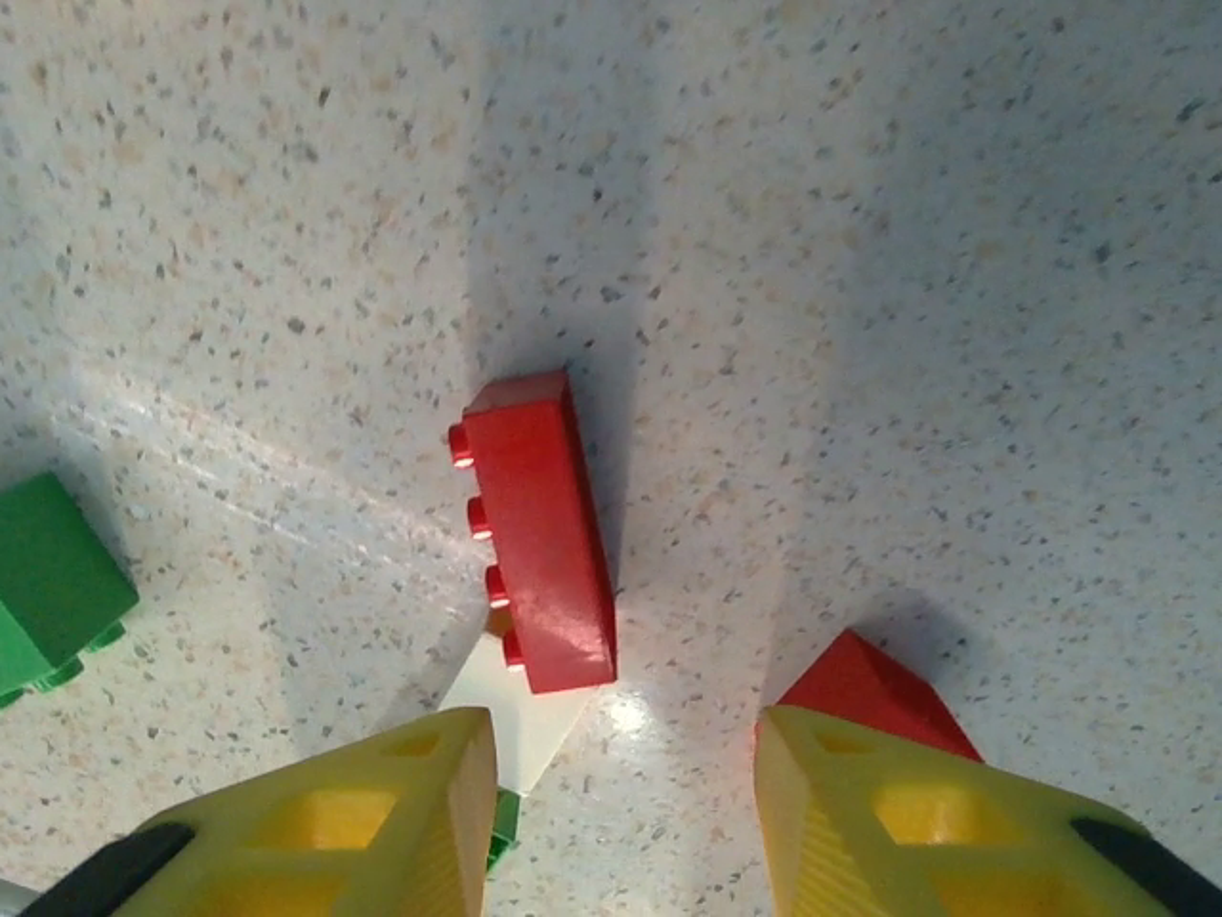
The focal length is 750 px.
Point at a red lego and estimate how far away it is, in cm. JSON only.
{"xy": [520, 438], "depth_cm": 14.7}
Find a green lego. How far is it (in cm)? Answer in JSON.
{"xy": [65, 593], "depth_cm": 16.8}
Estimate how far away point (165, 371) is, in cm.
17.0
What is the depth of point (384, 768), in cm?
7.3
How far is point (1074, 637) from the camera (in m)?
0.196
